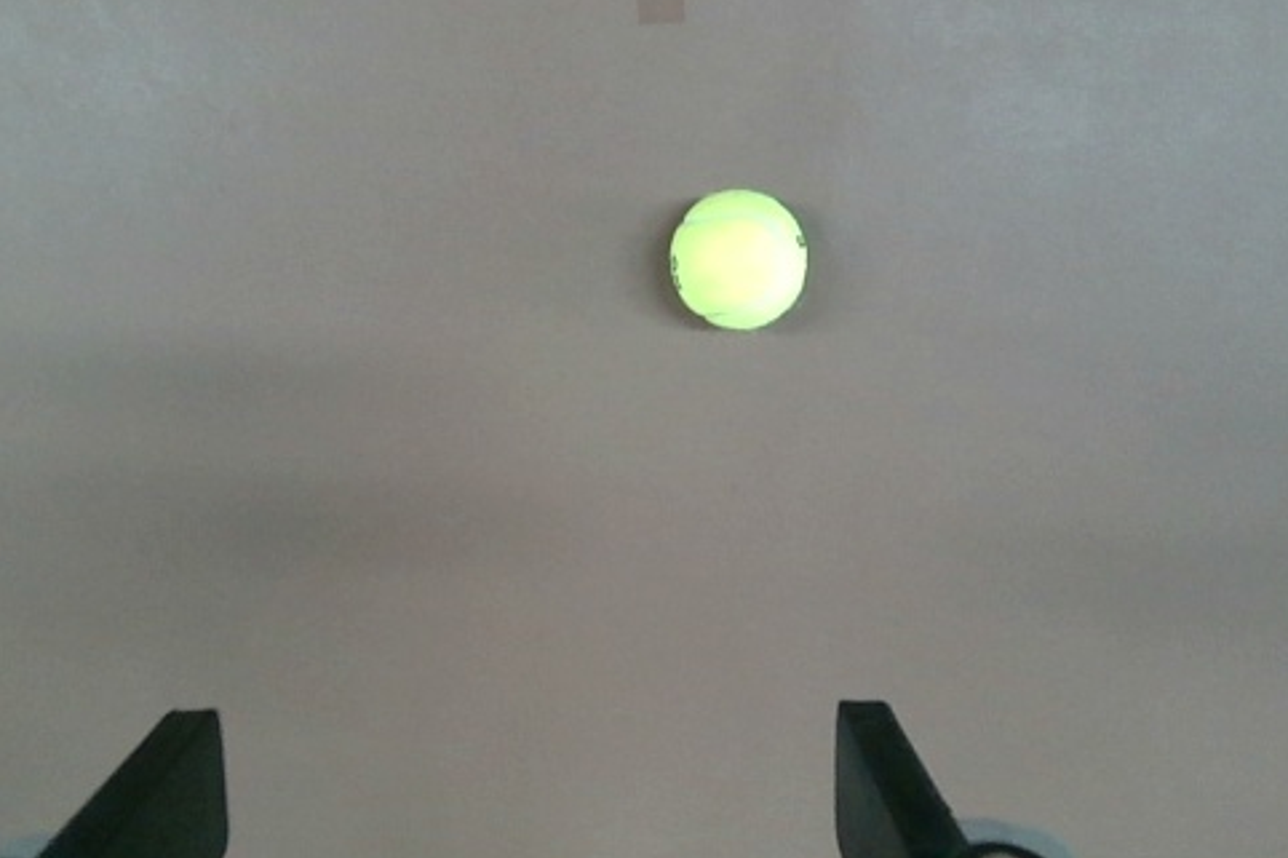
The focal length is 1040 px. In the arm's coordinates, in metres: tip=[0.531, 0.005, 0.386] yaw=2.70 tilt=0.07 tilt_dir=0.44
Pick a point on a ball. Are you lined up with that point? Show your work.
Ball: at (741, 260)
Spot straight below the gripper: (615, 352)
Error right in the picture ≈ 0.062 m
Error up in the picture ≈ 0.049 m
Picture right, in the arm's axes = (cos(yaw), sin(yaw)) = (cos(2.70), sin(2.70)) = (-0.904, 0.427)
Picture up, in the arm's axes = (-sin(yaw), cos(yaw)) = (-0.427, -0.904)
Move = error right × picture right + error up × picture up = 0.062 × (-0.904, 0.427) + 0.049 × (-0.427, -0.904) = (-0.077, -0.018) m
New position = tip + move = (0.531, 0.005) + (-0.077, -0.018) = (0.454, -0.013) m
Length of the move = √((-0.077)² + (-0.018)²) = 0.079 m
Lined up (within 0.02 m)? 0.079 ≥ 0.02, so no
